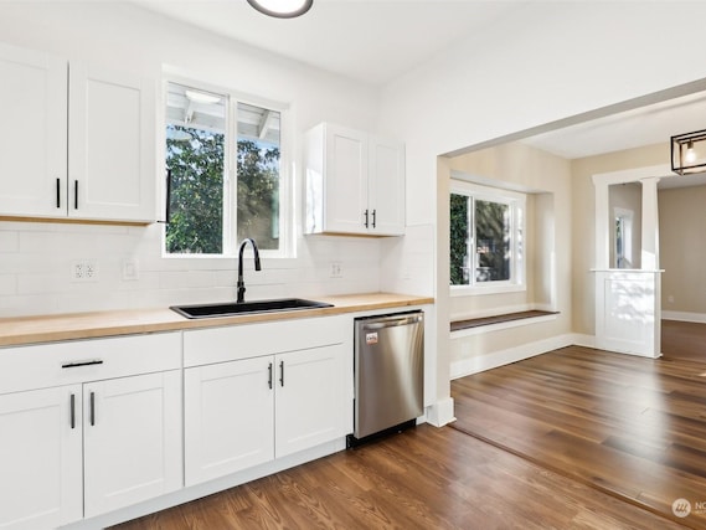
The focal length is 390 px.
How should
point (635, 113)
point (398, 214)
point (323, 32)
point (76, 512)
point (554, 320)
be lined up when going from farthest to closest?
point (554, 320), point (635, 113), point (398, 214), point (323, 32), point (76, 512)

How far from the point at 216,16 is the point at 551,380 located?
13.9 feet

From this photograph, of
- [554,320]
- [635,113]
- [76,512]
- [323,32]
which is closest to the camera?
[76,512]

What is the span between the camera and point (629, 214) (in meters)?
6.83

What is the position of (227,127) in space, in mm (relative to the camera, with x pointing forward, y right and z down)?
(2886, -905, -1000)

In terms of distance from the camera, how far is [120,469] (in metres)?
1.83

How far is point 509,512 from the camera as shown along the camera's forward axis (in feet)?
6.29

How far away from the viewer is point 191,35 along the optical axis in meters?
2.63

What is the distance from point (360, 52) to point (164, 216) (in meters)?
1.83

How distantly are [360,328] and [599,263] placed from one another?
4.27 meters

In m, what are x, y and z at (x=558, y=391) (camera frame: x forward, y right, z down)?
(3.59, 1.92, 1.18)

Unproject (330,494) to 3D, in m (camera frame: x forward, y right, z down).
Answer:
(2.10, -0.12, 1.22)

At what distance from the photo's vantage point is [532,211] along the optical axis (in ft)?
18.0

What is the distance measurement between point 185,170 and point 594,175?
203 inches

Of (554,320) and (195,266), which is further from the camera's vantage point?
(554,320)

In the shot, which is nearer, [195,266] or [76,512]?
[76,512]

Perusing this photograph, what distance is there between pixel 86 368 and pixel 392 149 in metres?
2.47

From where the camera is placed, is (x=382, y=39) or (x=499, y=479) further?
(x=382, y=39)

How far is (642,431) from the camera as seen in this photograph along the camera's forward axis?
2.73 metres

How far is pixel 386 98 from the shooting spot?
136 inches

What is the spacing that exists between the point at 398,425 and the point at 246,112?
2.58 meters

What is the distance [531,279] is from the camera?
552cm

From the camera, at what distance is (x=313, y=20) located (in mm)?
2546
